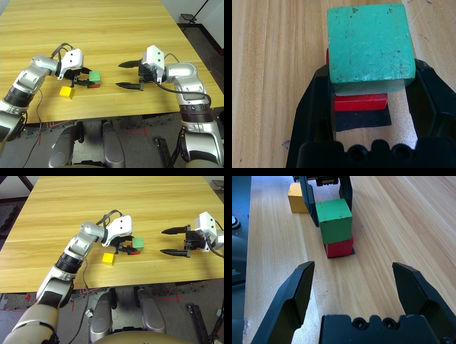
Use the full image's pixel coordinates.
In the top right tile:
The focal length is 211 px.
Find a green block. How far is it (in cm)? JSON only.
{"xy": [370, 47], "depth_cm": 9.7}
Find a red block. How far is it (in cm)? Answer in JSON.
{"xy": [359, 101], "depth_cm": 13.5}
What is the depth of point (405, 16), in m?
0.102
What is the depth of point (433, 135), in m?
0.084
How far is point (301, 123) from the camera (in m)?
0.081
